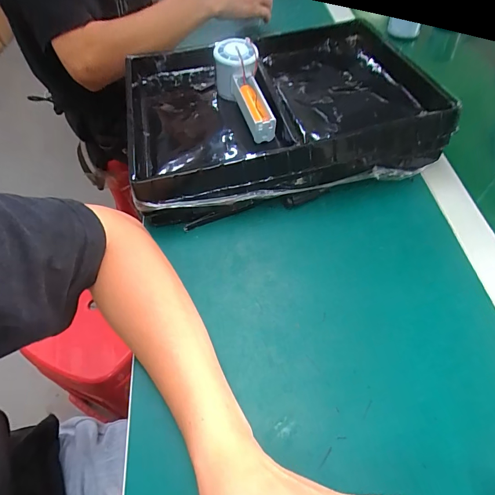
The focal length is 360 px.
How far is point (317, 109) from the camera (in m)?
0.440
